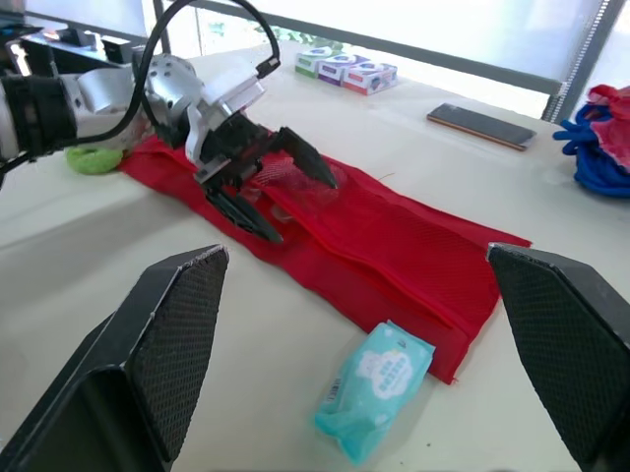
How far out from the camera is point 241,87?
0.289m

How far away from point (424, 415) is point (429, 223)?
193mm

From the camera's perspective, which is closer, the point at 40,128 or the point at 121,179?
the point at 40,128

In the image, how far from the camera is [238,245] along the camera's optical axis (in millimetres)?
362

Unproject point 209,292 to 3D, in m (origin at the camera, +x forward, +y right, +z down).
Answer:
(0.089, -0.025, 0.013)

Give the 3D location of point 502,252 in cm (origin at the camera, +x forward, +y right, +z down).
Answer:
(9.4, 4.6, 0.4)

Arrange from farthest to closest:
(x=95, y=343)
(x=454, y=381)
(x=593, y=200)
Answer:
(x=593, y=200), (x=454, y=381), (x=95, y=343)

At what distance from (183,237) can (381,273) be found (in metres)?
0.190

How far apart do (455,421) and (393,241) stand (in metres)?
0.164

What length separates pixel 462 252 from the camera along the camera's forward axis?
0.355 m

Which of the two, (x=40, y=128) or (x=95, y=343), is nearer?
(x=95, y=343)

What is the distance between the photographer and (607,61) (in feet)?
2.171

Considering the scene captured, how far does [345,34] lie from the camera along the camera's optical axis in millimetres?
914

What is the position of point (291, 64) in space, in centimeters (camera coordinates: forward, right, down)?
(76.7, -4.7, -34.6)

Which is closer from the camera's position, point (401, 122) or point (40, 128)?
point (40, 128)

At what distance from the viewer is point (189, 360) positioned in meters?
0.075

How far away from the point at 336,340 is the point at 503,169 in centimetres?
35.2

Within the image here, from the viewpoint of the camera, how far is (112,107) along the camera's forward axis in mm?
316

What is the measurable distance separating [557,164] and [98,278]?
0.562 metres

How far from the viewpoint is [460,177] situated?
18.54 inches

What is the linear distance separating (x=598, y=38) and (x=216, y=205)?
72.8 cm

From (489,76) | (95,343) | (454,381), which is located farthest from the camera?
(489,76)

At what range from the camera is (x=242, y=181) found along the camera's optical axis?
1.141 ft
